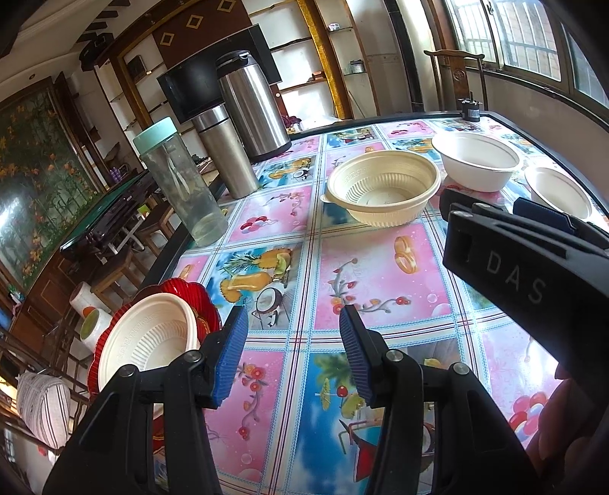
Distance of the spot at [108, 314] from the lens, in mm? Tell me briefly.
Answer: It's roughly 1095 millimeters from the lens.
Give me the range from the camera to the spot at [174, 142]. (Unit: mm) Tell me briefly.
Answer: I'd estimate 273 millimeters.
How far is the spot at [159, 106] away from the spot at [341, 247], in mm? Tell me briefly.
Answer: Somewhere around 3011 millimeters.
